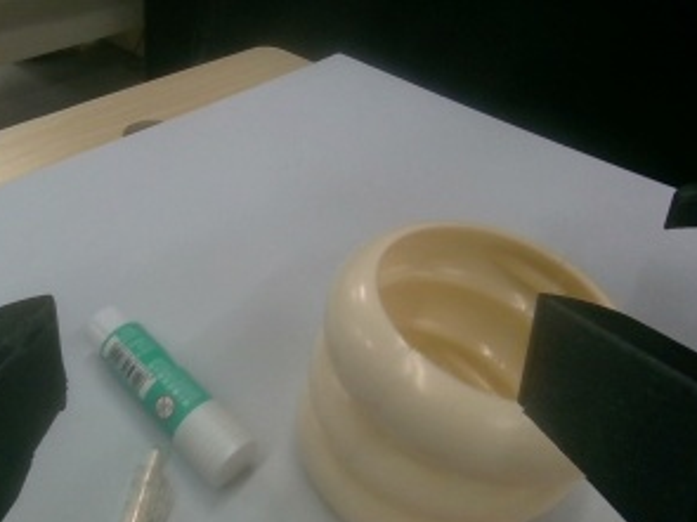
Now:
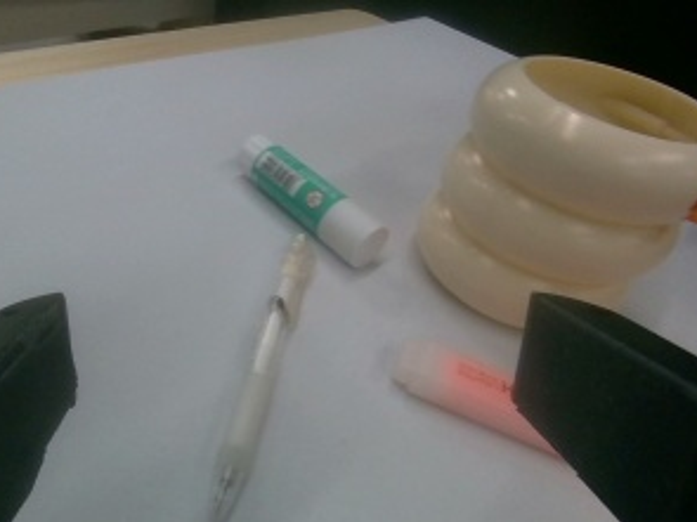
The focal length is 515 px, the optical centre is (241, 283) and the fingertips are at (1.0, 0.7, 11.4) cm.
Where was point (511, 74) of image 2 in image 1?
[369, 261]
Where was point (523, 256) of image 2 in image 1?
[401, 503]
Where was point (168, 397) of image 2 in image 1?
out of view
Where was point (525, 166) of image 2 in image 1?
[384, 418]
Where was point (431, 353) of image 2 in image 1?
out of view
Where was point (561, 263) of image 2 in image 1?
[442, 515]
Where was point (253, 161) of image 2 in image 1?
[100, 348]
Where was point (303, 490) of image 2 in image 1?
out of view
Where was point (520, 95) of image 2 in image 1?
[370, 302]
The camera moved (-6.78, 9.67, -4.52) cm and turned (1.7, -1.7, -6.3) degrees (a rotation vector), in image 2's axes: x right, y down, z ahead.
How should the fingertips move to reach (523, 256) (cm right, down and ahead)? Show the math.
Match in image 1: (401, 503)
Lens distortion: small
Corrected for the turn = (401, 503) rotated by (-1.7, 1.7, 6.3) degrees = (394, 541)
Shift in y = 541 − 256 = 285 px
Pixels from centre = 541 − 283 = 258 px
Depth = (focal length × move down − pixels from centre × move ahead) / shift = (515 × 9.67 − 258 × (-4.52)) / 285 = (4980.05 − (-1166.16)) / 285 = 6146.21 / 285 = 21.6 cm
Right of the camera = (x − centre x) × depth / focal length = (523 − 241) × 21.6 / 515 = 11.8 cm
Down from the camera = (y − centre y) × depth / focal length = (256 − 283) × 21.6 / 515 = -1.1 cm
Offset = (right, down, depth) − fingertips = (11.8, -1.1, 21.6) − (1.0, 0.7, 11.4) = (10.8, -1.8, 10.2) cm
Between the fingers? no
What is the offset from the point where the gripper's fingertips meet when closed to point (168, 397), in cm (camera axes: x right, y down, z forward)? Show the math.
Match in image 1: out of view, so can't triangulate
Depth ≈ 19.2 cm
Right of the camera = (x − centre x) × depth / focal length = (168 − 241) × 19.2 / 515 = -2.7 cm
Down from the camera = (y − centre y) × depth / focal length = (397 − 283) × 19.2 / 515 = 4.3 cm
Offset = (right, down, depth) − fingertips = (-2.7, 4.3, 19.2) − (1.0, 0.7, 11.4) = (-3.7, 3.6, 7.8) cm
Between the fingers? no
